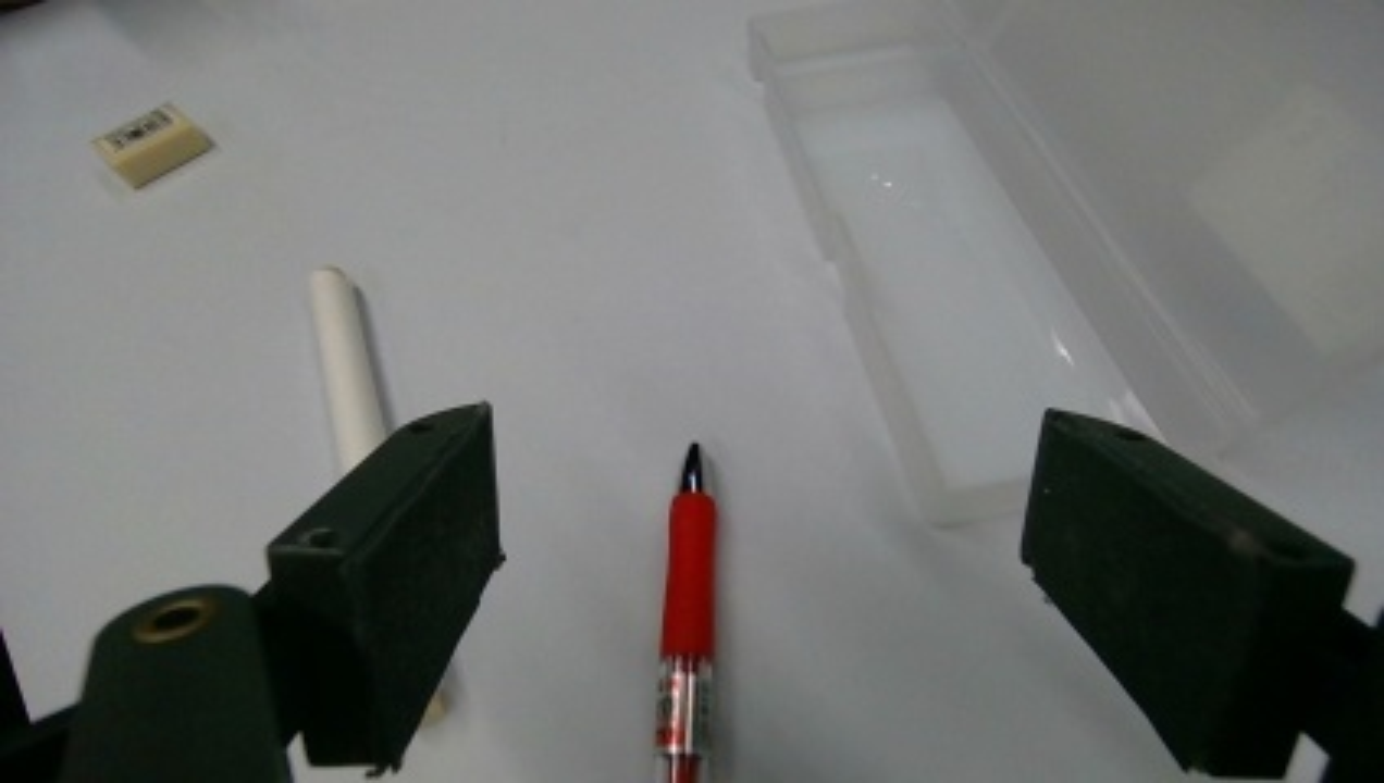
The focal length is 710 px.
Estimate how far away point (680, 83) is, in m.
0.29
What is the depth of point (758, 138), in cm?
26.5
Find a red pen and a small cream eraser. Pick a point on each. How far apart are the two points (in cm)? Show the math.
Red pen: at (690, 598), depth ≈ 16.1 cm
Small cream eraser: at (155, 141), depth ≈ 27.1 cm
Gap across the image ≈ 25.1 cm
Depth gap = 27.1 - 16.1 = 11.0 cm
Distance = sqrt(gap across the image^2 + depth gap^2) = sqrt(25.1^2 + 11.0^2) = 27.4 cm
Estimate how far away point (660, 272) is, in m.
0.23
